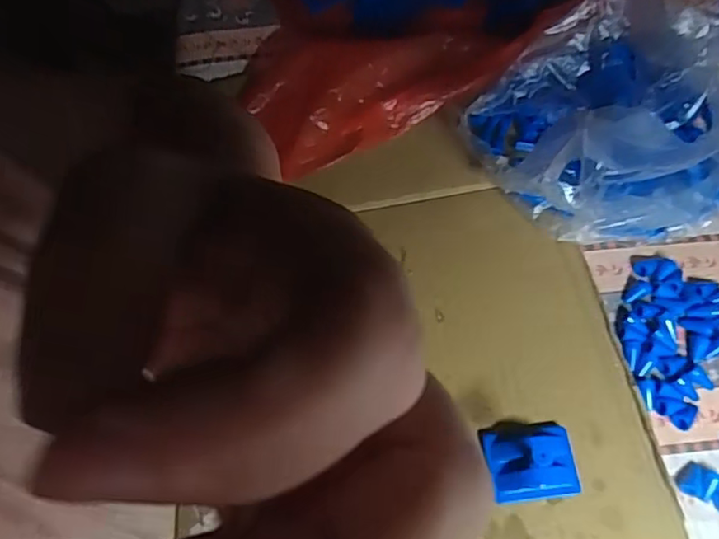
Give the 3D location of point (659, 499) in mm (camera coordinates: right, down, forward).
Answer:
(154, 118, 300)

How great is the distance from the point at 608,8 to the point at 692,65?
69 mm

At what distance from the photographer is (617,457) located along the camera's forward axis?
1.013 feet

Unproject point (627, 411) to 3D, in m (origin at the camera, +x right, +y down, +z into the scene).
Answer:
(0.145, 0.077, 0.318)

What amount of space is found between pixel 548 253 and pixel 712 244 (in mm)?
106

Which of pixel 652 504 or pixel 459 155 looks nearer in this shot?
pixel 652 504

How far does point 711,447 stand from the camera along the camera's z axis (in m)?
0.314

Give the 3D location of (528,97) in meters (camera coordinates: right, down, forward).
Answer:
(0.112, -0.114, 0.388)

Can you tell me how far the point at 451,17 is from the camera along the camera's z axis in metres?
0.449

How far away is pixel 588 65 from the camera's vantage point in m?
0.379

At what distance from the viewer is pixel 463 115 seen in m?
0.390

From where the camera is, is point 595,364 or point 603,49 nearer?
point 595,364

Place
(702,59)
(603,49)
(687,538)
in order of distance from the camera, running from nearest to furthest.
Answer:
1. (687,538)
2. (702,59)
3. (603,49)

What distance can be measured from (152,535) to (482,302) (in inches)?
8.34

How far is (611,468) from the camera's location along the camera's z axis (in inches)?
12.09

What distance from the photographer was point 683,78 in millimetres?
334

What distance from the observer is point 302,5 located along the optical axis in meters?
0.480

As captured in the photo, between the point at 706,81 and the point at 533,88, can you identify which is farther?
the point at 533,88

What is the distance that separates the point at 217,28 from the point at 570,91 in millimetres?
283

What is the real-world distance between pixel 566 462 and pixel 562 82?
9.30 inches

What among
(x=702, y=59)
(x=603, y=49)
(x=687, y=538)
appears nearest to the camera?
(x=687, y=538)

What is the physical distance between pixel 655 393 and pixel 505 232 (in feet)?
0.407

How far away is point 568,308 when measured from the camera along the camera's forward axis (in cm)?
34.5
